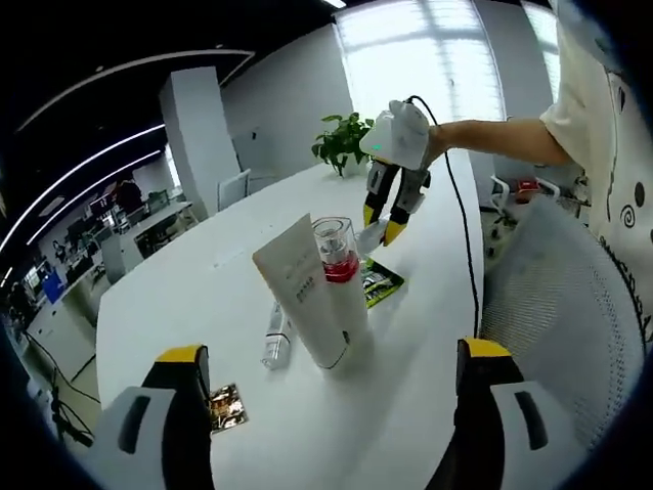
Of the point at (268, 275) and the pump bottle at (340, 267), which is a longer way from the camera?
The pump bottle at (340, 267) lies farther out.
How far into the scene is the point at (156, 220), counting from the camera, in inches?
That's 74.8 inches.
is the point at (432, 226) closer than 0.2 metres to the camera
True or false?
false
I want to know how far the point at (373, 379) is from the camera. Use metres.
Maybe 0.210 metres.
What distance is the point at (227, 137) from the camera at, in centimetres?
About 253.4 centimetres from the camera.
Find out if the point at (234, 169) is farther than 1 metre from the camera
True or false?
true
